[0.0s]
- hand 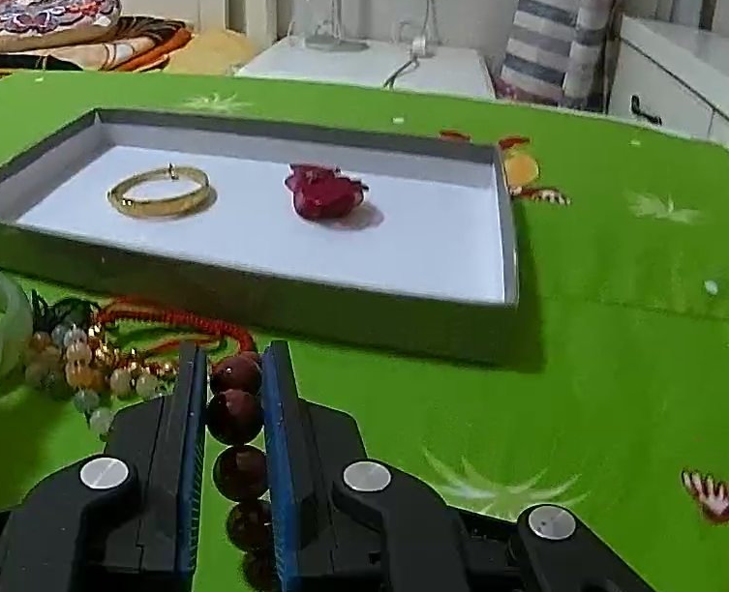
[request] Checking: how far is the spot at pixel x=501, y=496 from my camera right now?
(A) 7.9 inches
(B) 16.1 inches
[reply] (A)
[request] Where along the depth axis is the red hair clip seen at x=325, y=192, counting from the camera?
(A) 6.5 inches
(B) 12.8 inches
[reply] (B)
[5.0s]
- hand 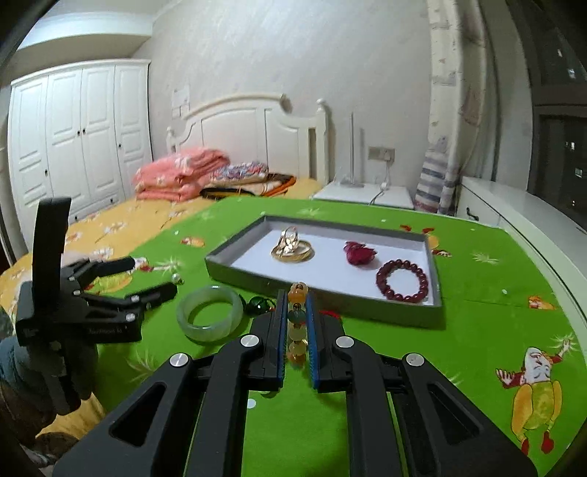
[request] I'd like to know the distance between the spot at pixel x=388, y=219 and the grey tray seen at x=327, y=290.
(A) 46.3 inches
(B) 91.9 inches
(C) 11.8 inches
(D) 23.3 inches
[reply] (C)
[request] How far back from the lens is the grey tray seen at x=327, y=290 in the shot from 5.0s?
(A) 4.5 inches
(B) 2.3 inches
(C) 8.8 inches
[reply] (C)
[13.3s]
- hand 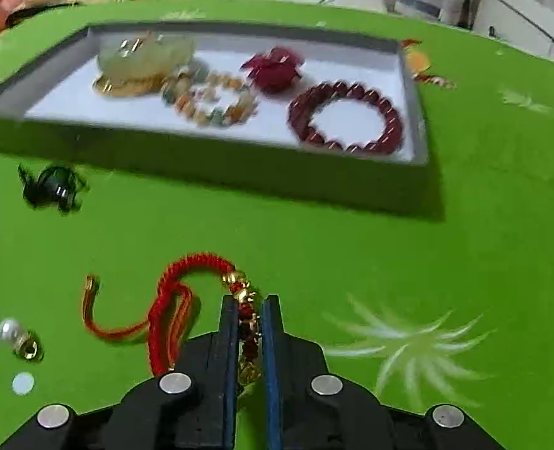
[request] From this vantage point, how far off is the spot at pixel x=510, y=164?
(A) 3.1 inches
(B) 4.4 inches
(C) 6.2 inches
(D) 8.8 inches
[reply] (D)
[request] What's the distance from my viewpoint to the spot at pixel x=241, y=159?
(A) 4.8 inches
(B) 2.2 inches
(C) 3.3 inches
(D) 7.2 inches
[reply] (D)
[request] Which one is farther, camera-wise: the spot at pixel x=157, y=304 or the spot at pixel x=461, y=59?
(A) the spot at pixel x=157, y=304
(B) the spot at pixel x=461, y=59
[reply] (B)
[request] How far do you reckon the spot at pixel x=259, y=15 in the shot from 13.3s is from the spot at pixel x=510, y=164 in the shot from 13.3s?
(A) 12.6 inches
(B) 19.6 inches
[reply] (A)
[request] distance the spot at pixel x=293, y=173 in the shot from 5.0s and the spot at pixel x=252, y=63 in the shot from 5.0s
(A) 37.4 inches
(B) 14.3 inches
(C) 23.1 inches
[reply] (A)
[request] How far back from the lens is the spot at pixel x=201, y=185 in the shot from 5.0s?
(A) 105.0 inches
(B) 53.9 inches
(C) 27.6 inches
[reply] (B)
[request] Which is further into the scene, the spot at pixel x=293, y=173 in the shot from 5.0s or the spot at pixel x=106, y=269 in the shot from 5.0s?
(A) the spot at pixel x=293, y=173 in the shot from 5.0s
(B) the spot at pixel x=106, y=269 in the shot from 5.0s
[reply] (A)
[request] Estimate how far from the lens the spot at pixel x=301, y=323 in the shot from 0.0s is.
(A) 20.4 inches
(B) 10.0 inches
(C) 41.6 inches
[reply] (B)
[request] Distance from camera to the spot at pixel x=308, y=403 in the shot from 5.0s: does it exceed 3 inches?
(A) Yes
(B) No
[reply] (A)
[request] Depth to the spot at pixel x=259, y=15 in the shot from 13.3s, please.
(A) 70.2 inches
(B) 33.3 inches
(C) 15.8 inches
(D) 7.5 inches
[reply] (C)
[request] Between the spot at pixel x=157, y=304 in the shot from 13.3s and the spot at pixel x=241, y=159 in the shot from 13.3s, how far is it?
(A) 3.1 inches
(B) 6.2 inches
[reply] (A)
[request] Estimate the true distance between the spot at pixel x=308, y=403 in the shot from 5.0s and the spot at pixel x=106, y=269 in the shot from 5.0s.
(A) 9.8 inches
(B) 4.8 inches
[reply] (A)
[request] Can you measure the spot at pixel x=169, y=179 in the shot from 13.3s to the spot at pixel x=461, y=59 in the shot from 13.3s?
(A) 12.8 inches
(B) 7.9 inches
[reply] (A)
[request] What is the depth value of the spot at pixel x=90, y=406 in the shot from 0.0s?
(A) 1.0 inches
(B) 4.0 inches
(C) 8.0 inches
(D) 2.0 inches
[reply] (C)
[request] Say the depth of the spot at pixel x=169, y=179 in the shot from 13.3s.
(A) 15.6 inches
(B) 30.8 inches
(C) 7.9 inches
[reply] (C)
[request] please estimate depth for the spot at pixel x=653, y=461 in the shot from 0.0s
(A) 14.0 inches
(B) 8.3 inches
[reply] (B)
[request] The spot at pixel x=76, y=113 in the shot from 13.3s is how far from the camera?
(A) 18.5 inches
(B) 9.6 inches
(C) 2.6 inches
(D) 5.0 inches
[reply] (B)
